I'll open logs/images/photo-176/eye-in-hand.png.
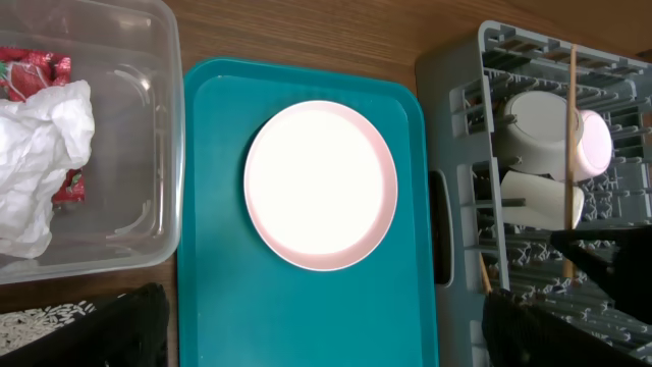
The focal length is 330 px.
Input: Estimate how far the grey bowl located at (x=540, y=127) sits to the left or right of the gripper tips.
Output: 271 millimeters right
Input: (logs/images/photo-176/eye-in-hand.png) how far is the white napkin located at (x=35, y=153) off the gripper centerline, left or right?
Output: 201 millimeters left
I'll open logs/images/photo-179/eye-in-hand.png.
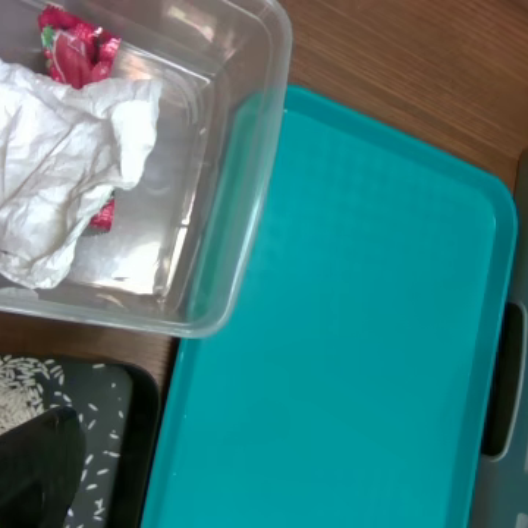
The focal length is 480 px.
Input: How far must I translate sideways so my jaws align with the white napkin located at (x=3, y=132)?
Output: 161 millimeters left
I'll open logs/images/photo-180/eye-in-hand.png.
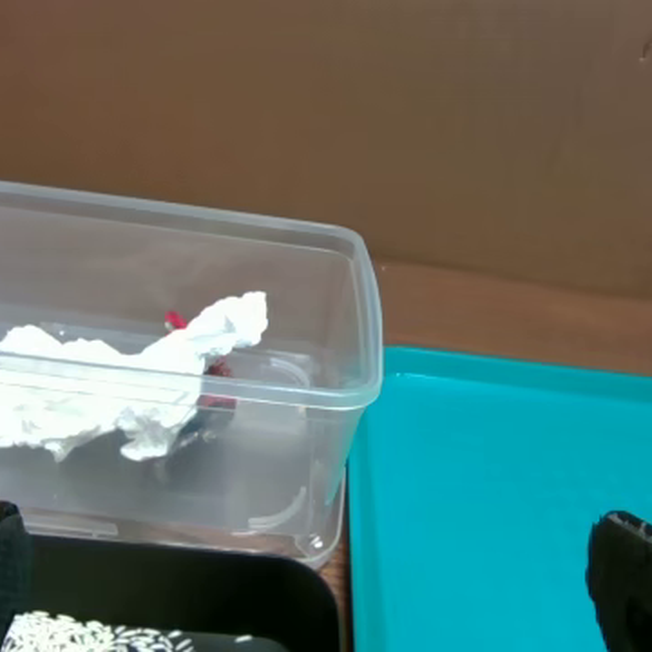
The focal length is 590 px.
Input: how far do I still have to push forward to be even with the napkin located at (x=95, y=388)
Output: Approximately 127 millimeters
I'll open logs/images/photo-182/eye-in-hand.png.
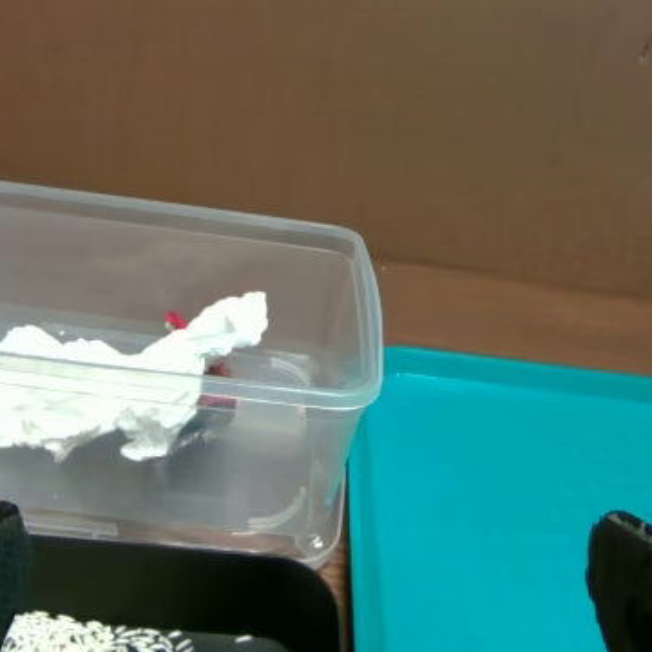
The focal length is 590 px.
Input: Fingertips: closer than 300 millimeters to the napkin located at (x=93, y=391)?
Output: Yes
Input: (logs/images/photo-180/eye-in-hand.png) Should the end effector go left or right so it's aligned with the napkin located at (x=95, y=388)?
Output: Left
